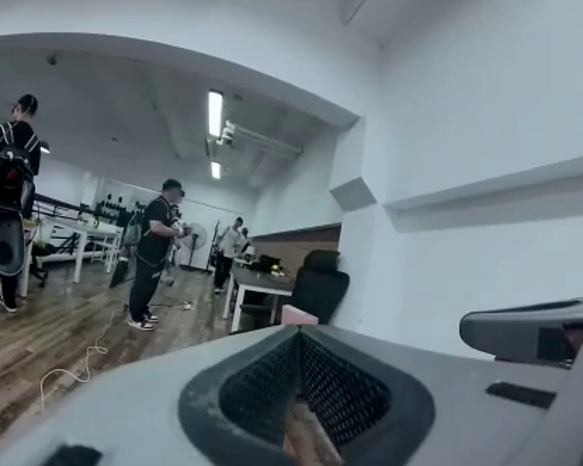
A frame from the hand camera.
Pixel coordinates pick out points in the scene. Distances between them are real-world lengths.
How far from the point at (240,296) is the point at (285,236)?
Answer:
Just about 1760 mm.
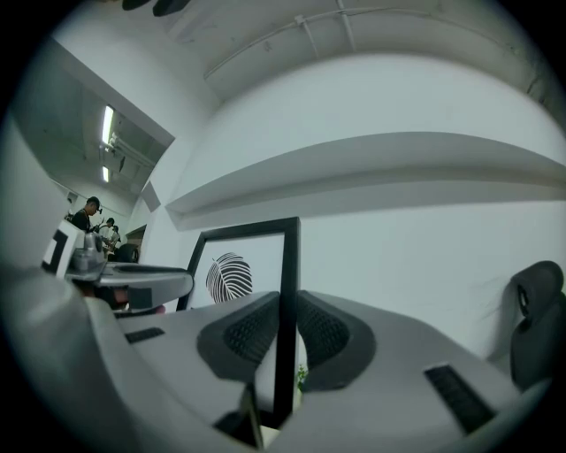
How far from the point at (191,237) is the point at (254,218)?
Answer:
Just about 517 mm.
